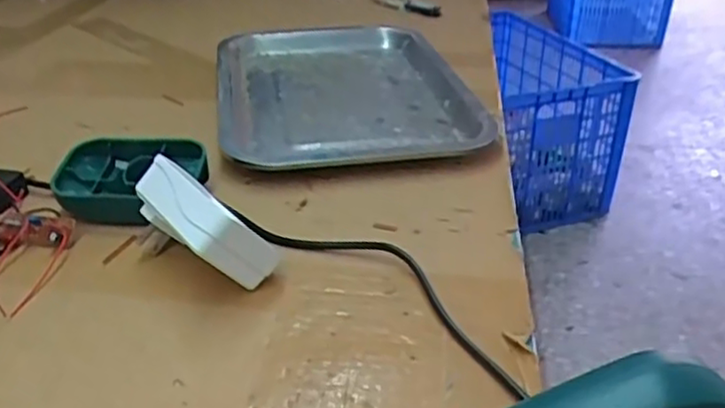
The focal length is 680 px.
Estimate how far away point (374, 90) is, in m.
0.599
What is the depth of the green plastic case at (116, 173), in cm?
44.7
